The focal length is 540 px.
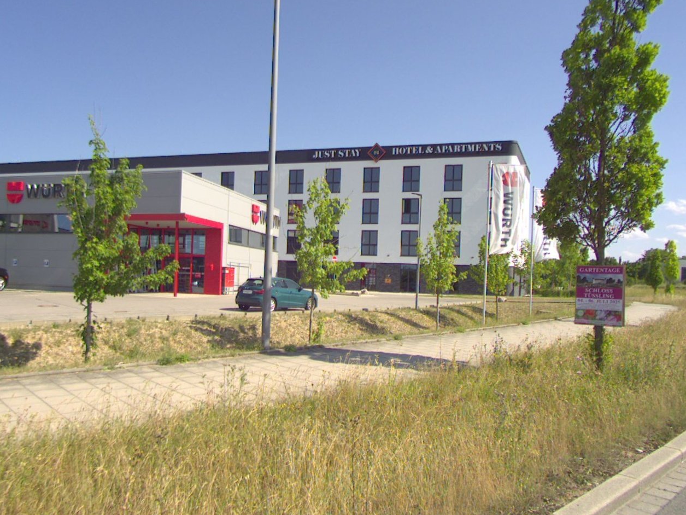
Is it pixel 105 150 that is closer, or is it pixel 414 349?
pixel 414 349

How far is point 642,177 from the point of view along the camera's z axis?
26.5 ft

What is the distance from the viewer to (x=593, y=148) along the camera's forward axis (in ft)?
26.8

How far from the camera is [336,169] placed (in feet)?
191

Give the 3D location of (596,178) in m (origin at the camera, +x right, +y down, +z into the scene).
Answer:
(3.98, -1.21, 9.21)

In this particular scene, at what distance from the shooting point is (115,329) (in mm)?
15127

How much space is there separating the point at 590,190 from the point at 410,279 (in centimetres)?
4754

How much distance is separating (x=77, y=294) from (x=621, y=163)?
34.3 feet

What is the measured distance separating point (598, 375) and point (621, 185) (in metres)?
3.01

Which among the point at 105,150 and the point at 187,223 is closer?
the point at 105,150

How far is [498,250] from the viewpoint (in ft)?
83.0

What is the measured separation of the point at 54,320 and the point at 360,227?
43723 mm

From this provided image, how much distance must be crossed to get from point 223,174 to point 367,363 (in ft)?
182

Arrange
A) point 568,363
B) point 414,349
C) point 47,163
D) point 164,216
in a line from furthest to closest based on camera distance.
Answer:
1. point 47,163
2. point 164,216
3. point 414,349
4. point 568,363

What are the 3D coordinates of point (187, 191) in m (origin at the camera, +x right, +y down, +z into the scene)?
(-8.72, -3.56, 29.81)

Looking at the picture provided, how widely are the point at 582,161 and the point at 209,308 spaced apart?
645 inches

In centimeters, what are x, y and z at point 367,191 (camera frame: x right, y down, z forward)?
(238, -655, 5716)

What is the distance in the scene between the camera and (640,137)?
828 centimetres

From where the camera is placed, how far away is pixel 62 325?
47.8 ft

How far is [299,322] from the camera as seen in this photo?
807 inches

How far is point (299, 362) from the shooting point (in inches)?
328

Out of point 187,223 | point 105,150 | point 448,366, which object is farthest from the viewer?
point 187,223

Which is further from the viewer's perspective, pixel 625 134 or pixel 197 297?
pixel 197 297
